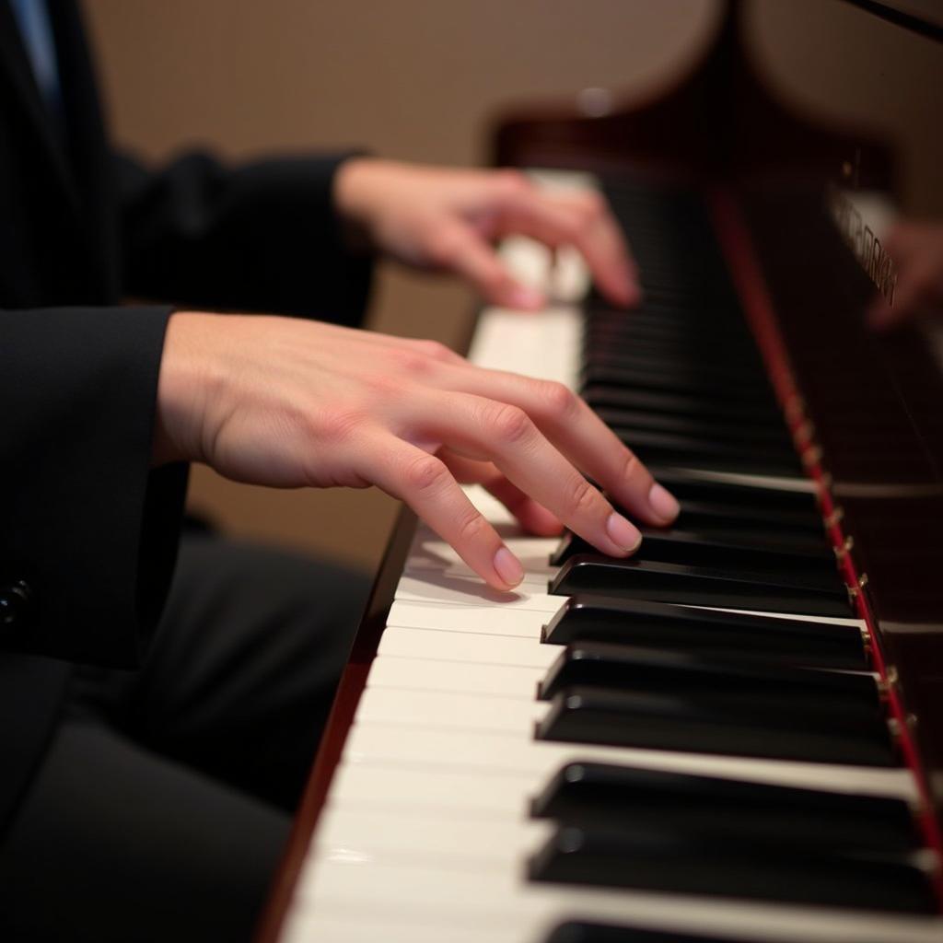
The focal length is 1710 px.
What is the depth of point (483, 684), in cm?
45.8
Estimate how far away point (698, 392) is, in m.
0.637
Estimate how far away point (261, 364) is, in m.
0.511
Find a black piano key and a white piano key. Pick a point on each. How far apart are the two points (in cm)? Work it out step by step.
Black piano key: at (729, 868), depth ≈ 40.3 cm
White piano key: at (560, 754), depth ≈ 43.5 cm
Difference in the image plane ≈ 4.4 cm
Depth difference = 43.5 − 40.3 = 3.2 cm
Straight-line distance = √(difference in the image plane² + depth difference²) = √(4.4² + 3.2²) = 5.4 cm
